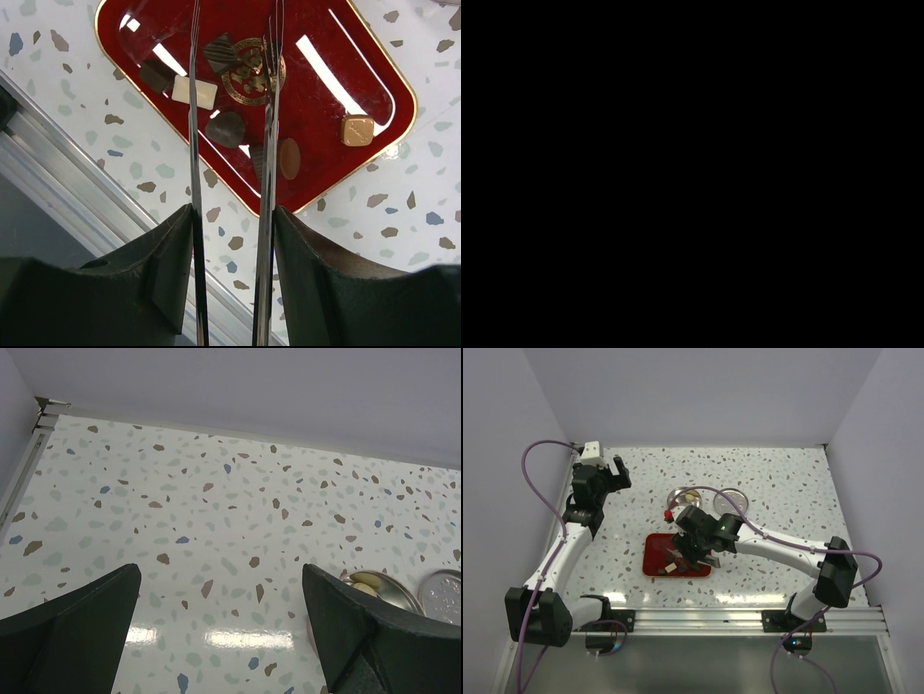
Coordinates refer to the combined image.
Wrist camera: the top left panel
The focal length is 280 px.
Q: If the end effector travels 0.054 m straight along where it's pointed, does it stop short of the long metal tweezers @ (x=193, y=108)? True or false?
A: True.
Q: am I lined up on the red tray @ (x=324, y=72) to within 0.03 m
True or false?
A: False.
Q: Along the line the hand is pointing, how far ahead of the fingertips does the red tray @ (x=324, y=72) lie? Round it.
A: Approximately 0.14 m.
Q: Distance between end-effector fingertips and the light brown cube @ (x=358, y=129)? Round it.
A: Approximately 0.15 m.
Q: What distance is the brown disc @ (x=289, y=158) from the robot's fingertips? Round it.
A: Approximately 0.11 m.
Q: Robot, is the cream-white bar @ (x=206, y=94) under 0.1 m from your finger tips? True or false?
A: False.
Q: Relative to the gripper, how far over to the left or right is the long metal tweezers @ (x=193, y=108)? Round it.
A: 0.04 m to the left.
